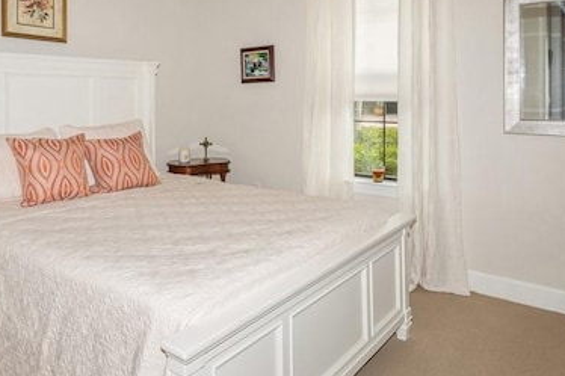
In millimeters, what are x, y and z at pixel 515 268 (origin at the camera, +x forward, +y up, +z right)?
(3371, -512, 1524)

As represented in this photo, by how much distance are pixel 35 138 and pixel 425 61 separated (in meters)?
2.62

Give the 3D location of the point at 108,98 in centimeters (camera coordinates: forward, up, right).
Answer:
(363, 70, -137)

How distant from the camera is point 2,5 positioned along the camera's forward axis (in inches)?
118

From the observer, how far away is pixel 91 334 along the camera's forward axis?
1.58 metres

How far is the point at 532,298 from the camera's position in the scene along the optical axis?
3.32 metres

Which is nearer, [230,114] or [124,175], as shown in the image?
[124,175]

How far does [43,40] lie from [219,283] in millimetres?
2639

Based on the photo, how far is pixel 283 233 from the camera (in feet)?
7.03

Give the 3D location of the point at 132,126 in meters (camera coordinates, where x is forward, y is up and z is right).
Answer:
(3.51, 0.47, -1.13)

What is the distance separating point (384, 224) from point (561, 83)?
148 cm

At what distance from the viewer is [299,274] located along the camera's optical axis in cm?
186

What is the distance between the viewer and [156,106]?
423cm

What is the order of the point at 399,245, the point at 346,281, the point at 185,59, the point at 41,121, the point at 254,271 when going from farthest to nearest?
the point at 185,59 → the point at 41,121 → the point at 399,245 → the point at 346,281 → the point at 254,271

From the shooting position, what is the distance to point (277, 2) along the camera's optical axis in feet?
13.4

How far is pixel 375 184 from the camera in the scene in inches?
151

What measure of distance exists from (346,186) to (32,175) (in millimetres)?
2277

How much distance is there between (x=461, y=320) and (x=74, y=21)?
3370 mm

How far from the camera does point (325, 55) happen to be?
3797 millimetres

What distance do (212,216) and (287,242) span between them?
1.82ft

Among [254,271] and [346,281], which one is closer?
[254,271]

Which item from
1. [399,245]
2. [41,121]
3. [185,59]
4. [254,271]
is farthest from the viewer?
[185,59]

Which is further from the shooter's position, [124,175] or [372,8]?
[372,8]
